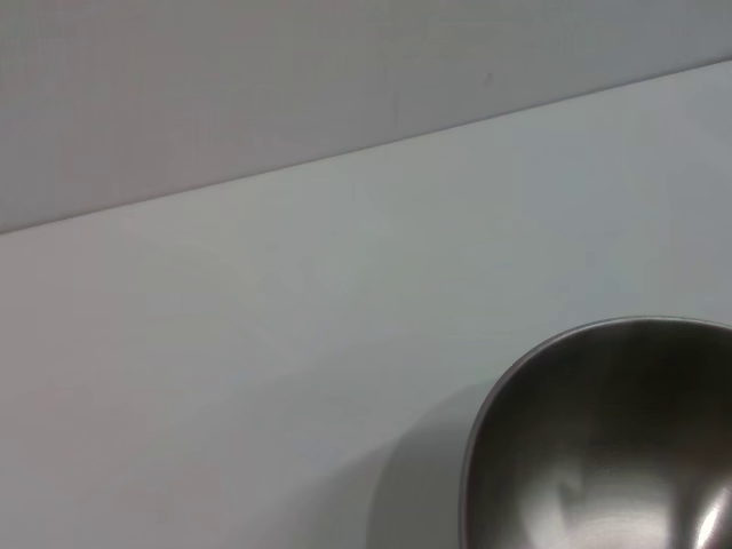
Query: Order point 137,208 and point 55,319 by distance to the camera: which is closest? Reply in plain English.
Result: Checking point 137,208 against point 55,319, the one with less depth is point 55,319.
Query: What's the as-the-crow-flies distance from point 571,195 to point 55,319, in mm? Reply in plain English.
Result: The direct distance between point 571,195 and point 55,319 works out to 361 millimeters.
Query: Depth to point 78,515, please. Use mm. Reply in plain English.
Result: From the lens, point 78,515 is about 323 millimeters away.
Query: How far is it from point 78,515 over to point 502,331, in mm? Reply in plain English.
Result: Between point 78,515 and point 502,331, the distance is 248 millimeters.
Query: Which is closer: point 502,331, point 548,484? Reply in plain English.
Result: Of point 502,331 and point 548,484, the shallower in depth is point 548,484.
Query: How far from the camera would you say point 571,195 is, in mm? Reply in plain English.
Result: Along the camera's viewing axis, point 571,195 is 519 millimeters out.
